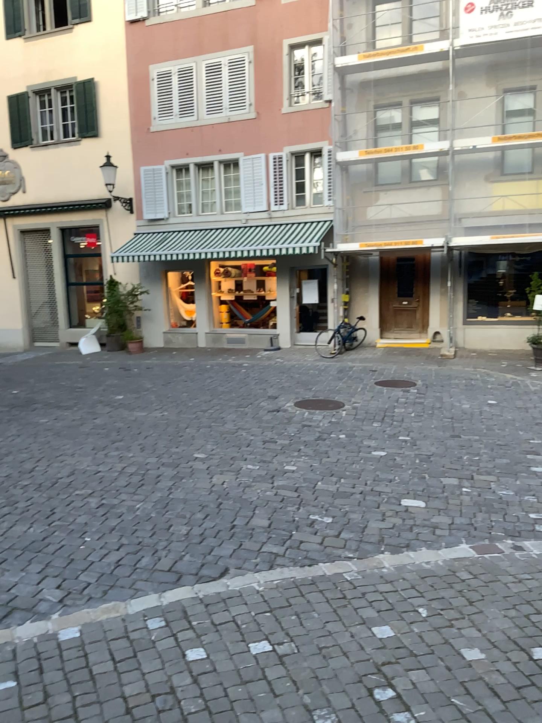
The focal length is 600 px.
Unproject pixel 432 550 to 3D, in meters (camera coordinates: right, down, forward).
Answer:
(1.14, 1.38, 4.23)

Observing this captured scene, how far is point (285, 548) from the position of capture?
4301 mm

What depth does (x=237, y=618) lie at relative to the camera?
340 centimetres

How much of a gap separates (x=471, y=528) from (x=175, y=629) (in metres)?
2.42

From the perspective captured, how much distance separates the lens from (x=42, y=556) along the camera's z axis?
416 centimetres

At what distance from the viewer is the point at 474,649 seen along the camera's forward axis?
10.1ft

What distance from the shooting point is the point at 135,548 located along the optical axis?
14.1 ft

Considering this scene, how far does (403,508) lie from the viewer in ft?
16.3

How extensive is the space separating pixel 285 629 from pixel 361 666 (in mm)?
496

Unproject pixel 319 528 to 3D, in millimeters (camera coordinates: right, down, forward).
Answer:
(377, 1339, 4625)

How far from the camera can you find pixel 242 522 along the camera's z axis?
4.72 m

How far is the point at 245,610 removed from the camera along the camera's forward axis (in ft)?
11.5

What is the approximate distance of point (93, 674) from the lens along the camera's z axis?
9.61ft

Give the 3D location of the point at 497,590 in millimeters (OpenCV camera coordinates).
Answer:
(1380, 1439, 3666)
